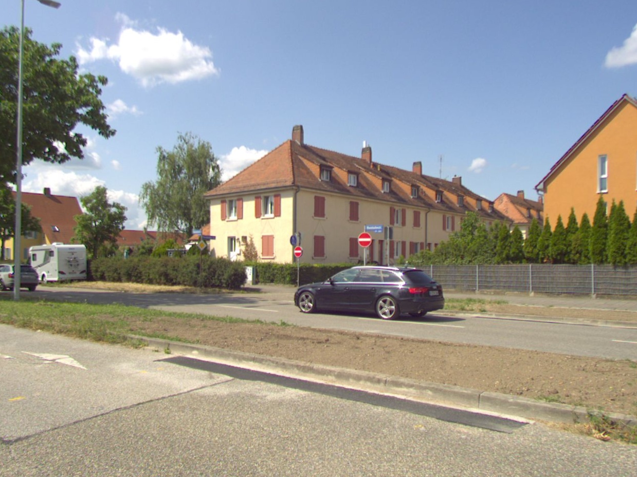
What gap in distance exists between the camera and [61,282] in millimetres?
34450

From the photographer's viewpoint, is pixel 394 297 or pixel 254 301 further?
pixel 254 301

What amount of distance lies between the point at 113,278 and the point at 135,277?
2.39m

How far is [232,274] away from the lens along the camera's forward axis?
1034 inches

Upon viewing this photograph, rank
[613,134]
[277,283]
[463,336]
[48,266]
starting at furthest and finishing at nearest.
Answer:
[48,266]
[613,134]
[277,283]
[463,336]

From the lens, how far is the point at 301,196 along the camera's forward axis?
34.3 m

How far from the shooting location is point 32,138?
60.9 feet

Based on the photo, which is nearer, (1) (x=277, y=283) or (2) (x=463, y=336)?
(2) (x=463, y=336)

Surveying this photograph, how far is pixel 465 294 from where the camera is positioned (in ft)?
43.0

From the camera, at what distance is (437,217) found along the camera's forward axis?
49.4m

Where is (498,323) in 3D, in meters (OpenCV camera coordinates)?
(4.74, 2.19, 13.95)

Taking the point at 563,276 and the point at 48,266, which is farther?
the point at 48,266

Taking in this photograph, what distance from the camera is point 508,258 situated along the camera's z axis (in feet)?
72.3

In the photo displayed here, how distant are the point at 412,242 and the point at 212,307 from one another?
99.5ft

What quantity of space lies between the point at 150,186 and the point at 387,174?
2224 centimetres

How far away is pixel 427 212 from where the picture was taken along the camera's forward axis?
47.8 metres

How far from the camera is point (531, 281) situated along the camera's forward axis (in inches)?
835

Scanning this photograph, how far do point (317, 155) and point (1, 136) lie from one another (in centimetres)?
2636

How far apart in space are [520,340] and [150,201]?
42790mm

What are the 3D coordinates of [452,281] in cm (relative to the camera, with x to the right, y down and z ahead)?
(325, 101, 1279)

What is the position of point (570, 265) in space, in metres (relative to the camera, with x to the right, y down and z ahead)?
(9.56, 1.01, 20.33)

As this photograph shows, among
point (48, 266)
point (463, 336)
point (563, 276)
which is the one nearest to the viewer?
point (463, 336)

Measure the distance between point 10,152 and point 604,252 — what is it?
22.3 meters
